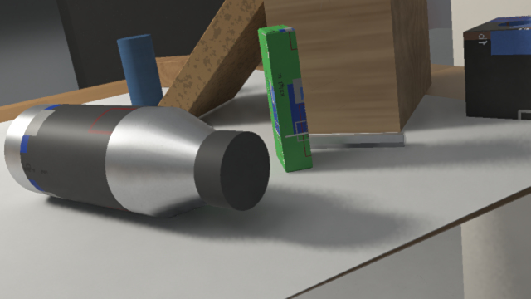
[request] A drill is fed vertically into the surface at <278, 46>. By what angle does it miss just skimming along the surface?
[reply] 0°.
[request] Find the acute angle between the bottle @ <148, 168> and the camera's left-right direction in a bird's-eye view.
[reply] 36°.
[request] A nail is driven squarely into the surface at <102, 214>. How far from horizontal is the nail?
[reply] 90°.
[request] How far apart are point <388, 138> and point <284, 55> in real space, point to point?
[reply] 0.071 m.
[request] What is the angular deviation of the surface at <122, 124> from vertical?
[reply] 59°.
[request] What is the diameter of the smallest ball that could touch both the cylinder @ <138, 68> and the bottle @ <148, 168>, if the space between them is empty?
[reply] 0.167 m.
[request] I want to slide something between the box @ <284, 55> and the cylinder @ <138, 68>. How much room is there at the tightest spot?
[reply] 0.210 m.
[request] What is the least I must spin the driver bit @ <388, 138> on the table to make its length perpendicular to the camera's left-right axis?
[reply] 65°.
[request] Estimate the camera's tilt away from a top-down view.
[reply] 73°.
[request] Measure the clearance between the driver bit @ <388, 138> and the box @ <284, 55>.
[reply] 0.004 m.
